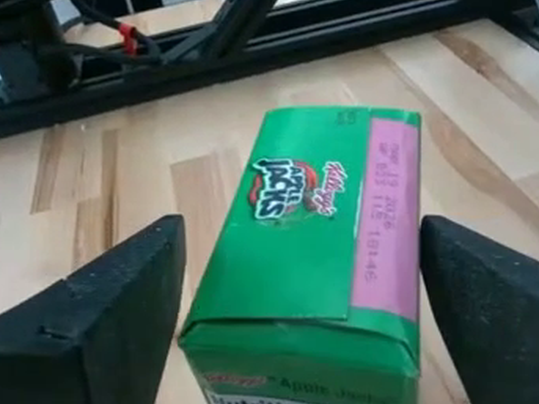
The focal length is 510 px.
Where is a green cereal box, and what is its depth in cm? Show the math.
Position in the image: (313, 246)
Edge pixels: (206, 265), (418, 265)
Size in pixels = 418 − 206 = 212 px
Real size ≈ 3.9 cm
Depth = focal length × real size / size in pixels = 510 × 3.9 / 212 = 9.4 cm
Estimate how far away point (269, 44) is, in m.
0.388
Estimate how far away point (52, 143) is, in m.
0.360
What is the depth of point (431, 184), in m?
0.276
